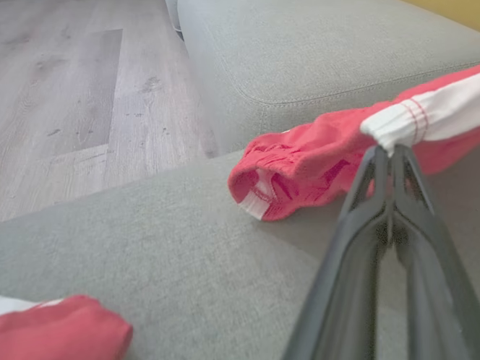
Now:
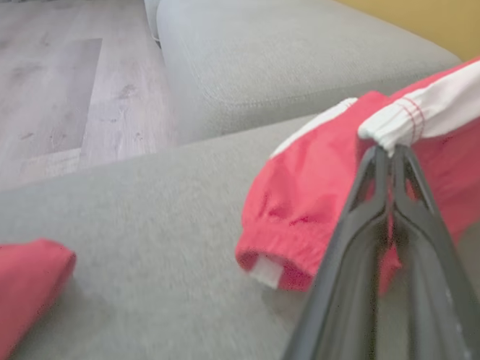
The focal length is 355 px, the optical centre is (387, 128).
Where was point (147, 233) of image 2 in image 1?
[206, 276]
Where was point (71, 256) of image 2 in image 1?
[127, 331]
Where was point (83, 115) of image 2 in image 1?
[108, 109]
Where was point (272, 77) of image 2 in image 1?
[311, 73]
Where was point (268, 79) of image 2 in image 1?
[306, 74]
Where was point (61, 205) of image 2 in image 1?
[101, 237]
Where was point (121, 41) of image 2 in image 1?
[141, 32]
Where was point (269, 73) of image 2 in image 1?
[307, 68]
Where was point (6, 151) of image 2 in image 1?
[34, 148]
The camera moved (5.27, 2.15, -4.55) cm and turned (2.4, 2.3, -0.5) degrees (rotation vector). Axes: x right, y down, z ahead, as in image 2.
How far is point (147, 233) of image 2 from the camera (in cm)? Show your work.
In image 1: (206, 276)
Lens distortion: too large to triangulate
Depth ≈ 24.3 cm
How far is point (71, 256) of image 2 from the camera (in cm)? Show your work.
In image 1: (127, 331)
Lens distortion: too large to triangulate
Depth ≈ 17.9 cm
